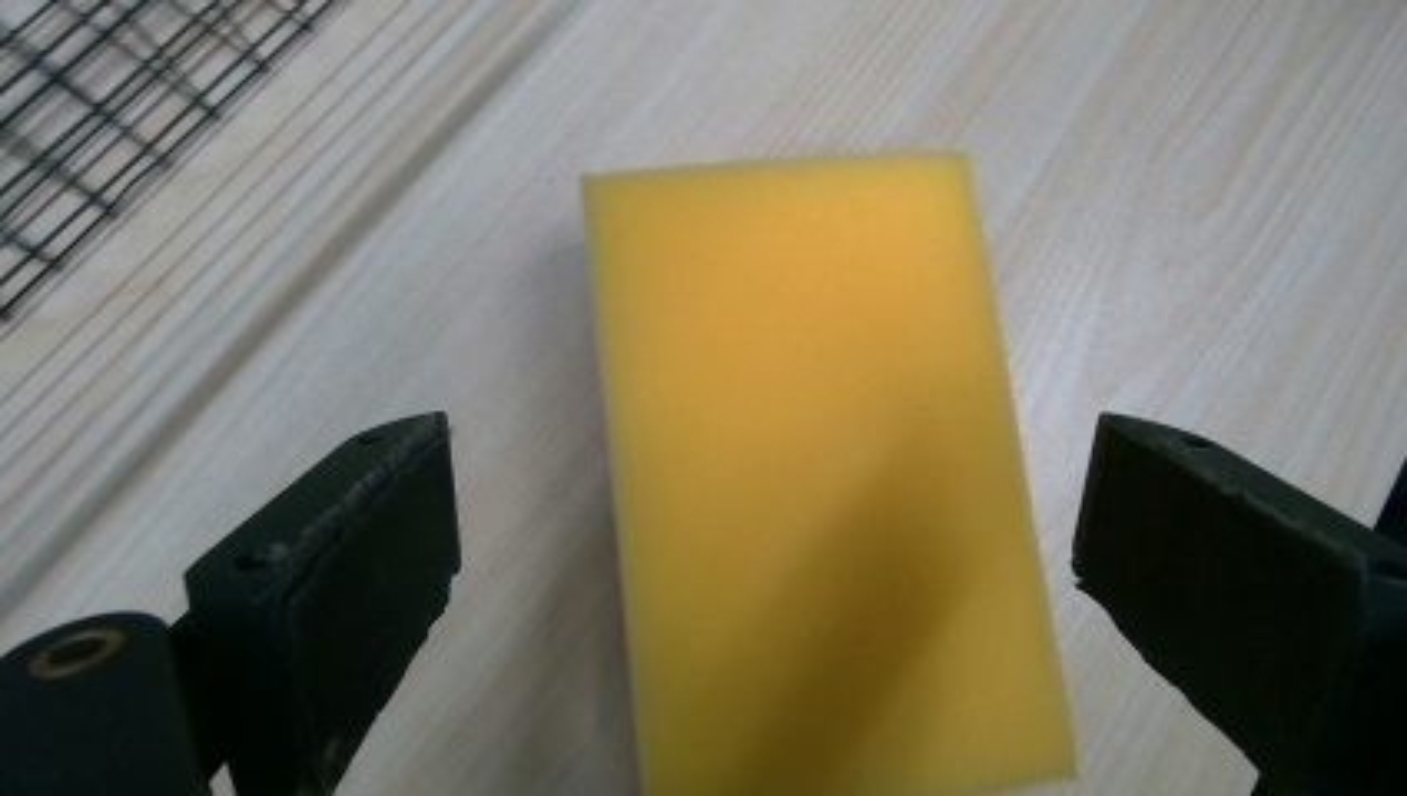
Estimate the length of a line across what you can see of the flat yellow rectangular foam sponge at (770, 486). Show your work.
Real size: about 6.8 cm
Edge pixels: (617, 501), (1020, 462)
Apparent size = sqrt((1020 - 617)^2 + (501 - 462)^2) = 405 px
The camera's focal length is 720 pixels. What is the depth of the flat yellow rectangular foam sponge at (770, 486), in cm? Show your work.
Distance from the camera = focal length * real size / apparent size = 720 * 6.8 / 405 = 12.1 cm
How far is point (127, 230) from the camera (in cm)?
14.0
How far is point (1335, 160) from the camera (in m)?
0.177
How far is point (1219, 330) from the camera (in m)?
0.166
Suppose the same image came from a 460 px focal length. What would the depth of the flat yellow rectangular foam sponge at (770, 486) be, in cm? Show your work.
Distance from the camera = focal length * real size / apparent size = 460 * 6.8 / 405 = 7.7 cm
